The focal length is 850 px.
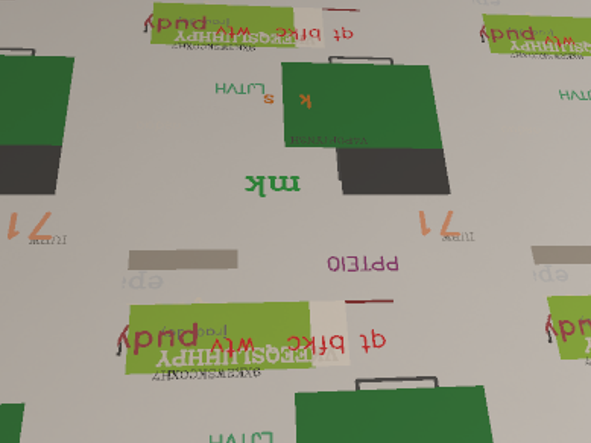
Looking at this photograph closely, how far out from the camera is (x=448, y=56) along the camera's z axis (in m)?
0.238

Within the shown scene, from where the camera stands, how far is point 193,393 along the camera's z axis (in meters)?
0.180

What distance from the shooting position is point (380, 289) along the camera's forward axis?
0.641ft

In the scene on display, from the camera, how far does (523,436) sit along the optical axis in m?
0.177

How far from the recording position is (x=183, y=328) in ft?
0.616
